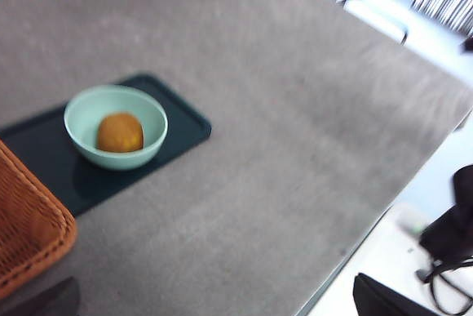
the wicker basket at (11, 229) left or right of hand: left
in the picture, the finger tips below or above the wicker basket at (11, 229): below
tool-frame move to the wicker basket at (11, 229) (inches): 9 left, 4 down, 10 forward
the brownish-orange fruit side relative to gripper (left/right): left
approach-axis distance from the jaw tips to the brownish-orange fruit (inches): 14
